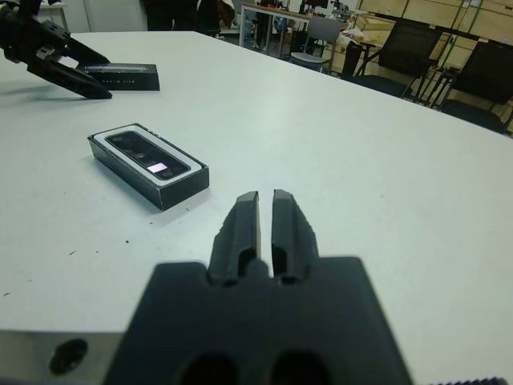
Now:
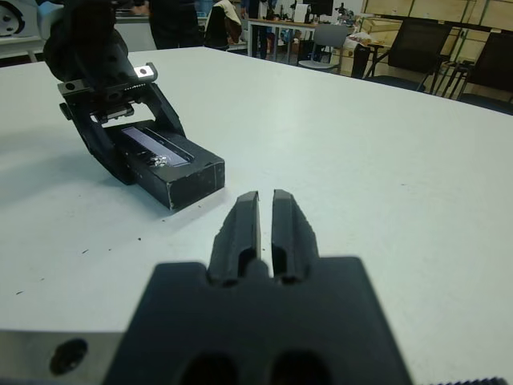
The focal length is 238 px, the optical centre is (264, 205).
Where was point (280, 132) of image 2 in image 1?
[270, 135]
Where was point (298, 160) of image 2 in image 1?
[286, 165]
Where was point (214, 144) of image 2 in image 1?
[204, 143]
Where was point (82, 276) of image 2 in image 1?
[70, 278]
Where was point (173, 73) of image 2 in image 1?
[162, 59]
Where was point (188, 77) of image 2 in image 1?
[178, 65]
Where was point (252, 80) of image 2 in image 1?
[244, 75]
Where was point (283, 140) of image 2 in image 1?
[272, 144]
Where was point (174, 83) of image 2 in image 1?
[163, 70]
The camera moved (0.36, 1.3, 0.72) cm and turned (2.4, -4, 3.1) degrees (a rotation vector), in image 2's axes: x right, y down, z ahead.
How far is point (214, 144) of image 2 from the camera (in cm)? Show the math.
In image 1: (204, 143)
Lens distortion: small
Without the rotation = (204, 143) rotated by (-2.4, 4, -3.1) degrees = (219, 157)
Parallax in y = 157 - 144 = 13 px
Pixels from centre = 157 - 205 = -48 px
Depth = (focal length · move down - pixels from centre · move ahead) / parallax = (238 · 1.3 - (-48) · 0.72) / 13 = (309.4 - (-34.56)) / 13 = 343.96 / 13 = 26.5 cm
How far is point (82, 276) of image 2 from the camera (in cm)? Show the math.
In image 1: (70, 278)
Lens distortion: small
Without the rotation = (70, 278) rotated by (-2.4, 4, -3.1) degrees = (98, 295)
Parallax in y = 295 - 276 = 19 px
Pixels from centre = 295 - 205 = 90 px
Depth = (focal length · move down - pixels from centre · move ahead) / parallax = (238 · 1.3 - 90 · 0.72) / 19 = (309.4 - 64.8) / 19 = 244.6 / 19 = 12.9 cm
